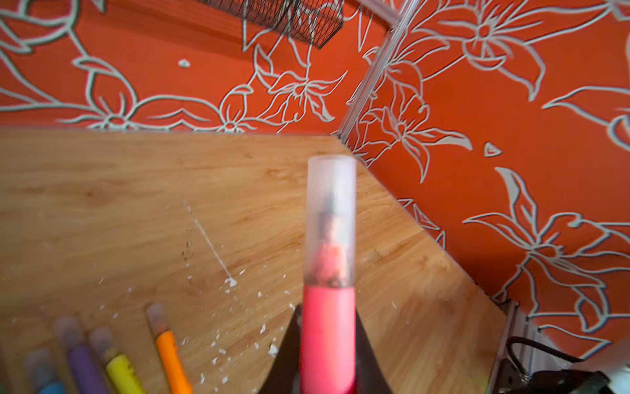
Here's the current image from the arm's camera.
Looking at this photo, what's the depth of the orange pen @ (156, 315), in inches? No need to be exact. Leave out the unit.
10
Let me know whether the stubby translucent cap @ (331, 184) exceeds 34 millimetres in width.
no
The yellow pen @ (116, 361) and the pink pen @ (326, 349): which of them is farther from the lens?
yellow pen
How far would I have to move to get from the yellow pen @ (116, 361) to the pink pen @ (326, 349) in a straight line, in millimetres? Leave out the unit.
287
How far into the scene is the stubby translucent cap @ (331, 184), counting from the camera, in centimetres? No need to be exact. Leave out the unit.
7
